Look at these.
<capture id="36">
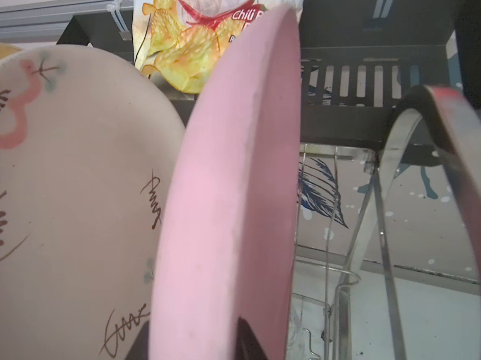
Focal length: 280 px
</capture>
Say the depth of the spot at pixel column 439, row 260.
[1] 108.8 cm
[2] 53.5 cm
[2]
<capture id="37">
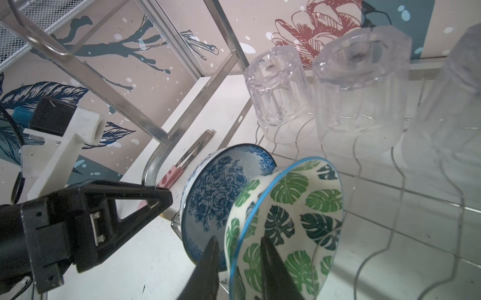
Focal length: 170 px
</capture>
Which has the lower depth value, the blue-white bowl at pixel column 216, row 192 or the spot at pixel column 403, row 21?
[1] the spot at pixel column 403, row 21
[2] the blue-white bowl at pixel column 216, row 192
[2]
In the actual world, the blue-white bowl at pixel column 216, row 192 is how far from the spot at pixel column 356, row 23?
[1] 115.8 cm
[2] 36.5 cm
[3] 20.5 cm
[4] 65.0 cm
[2]
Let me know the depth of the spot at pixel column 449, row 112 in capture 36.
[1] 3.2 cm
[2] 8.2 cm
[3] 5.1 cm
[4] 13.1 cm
[4]
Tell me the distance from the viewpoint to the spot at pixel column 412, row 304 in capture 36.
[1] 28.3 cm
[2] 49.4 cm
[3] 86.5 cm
[2]
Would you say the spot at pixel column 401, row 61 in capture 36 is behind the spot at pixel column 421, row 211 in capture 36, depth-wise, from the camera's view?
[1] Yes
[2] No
[2]
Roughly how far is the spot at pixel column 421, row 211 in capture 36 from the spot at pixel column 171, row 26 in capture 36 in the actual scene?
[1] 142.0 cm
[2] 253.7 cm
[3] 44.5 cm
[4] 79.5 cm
[3]
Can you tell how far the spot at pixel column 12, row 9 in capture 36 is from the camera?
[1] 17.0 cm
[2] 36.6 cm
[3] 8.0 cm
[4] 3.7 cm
[2]
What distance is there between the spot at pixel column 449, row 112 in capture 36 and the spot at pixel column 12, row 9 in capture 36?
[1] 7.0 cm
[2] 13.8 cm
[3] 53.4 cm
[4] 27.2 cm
[3]
